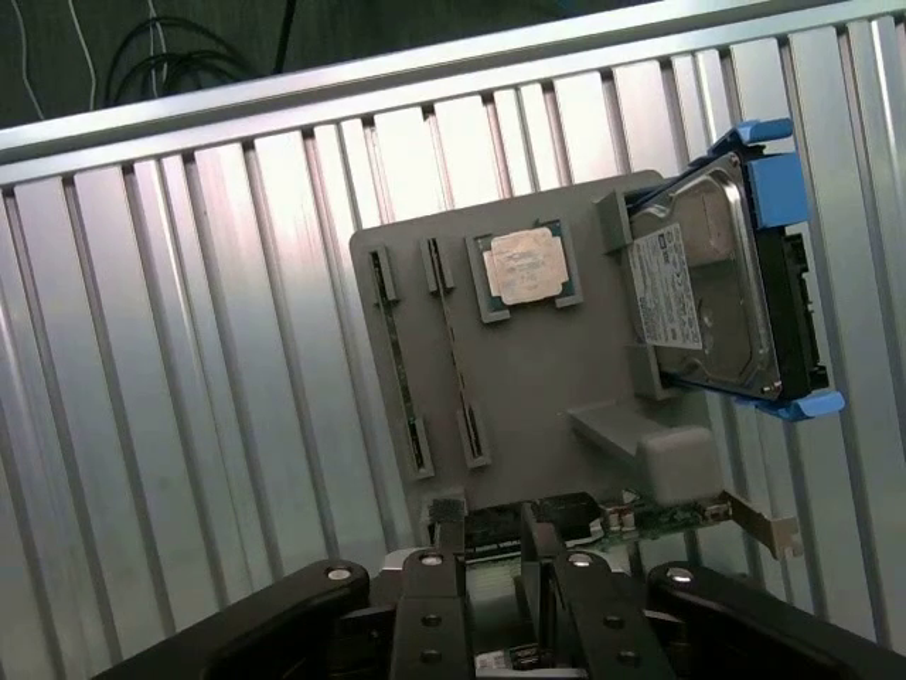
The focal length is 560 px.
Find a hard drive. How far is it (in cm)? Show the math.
Position in the image: (718, 284)
Opposite edges: (699, 169), (738, 392)
Size in pixels = sqrt((738 - 699)^2 + (392 - 169)^2) = 226 px
Physical size ≈ 10.0 cm
Distance from the camera = focal length * physical size / size in pixels = 560 * 10.0 / 226 = 24.8 cm
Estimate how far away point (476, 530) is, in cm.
30.8
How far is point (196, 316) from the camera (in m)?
0.365
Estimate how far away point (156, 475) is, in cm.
36.8
